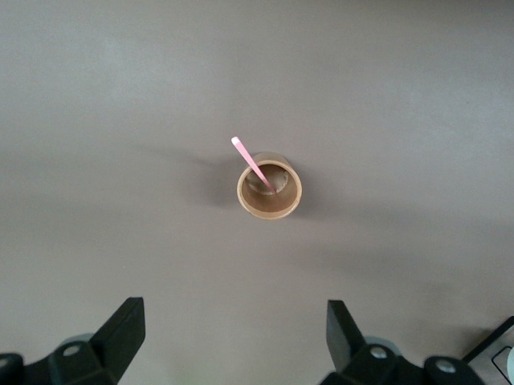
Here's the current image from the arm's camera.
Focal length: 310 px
- From the wrist camera view, is the tan cup on the gripper's left side? (Y/N)
- N.
- In the direction the gripper is pointing, how far off is the tan cup, in inches?
- 12.0 inches.
